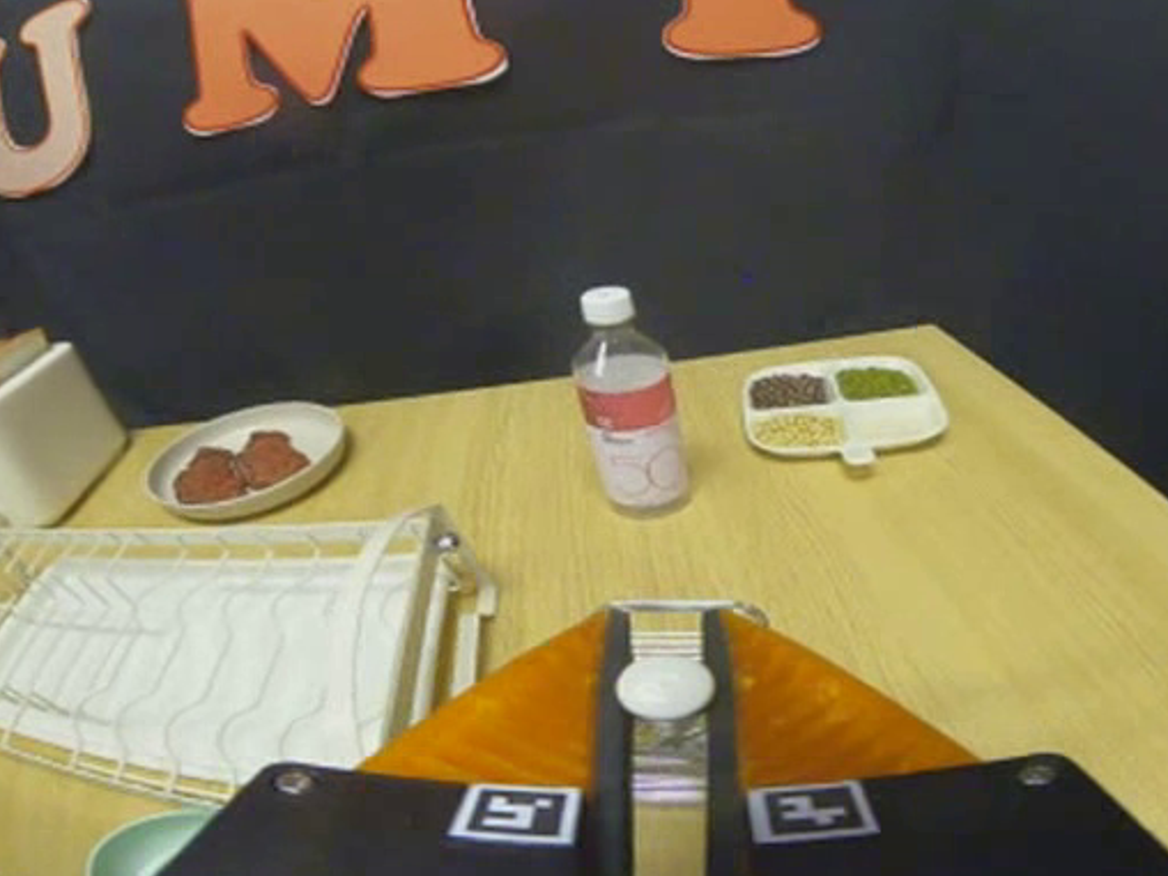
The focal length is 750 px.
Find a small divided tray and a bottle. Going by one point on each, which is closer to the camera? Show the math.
Small divided tray: at (792, 428), depth ≈ 57.9 cm
Bottle: at (617, 364), depth ≈ 45.5 cm
Depths: 45.5 < 57.9
Closer to the camera: bottle
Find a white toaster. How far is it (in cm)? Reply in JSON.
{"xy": [26, 440], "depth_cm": 50.2}
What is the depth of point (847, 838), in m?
0.062
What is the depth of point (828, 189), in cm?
75.9
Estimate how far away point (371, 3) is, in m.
0.634
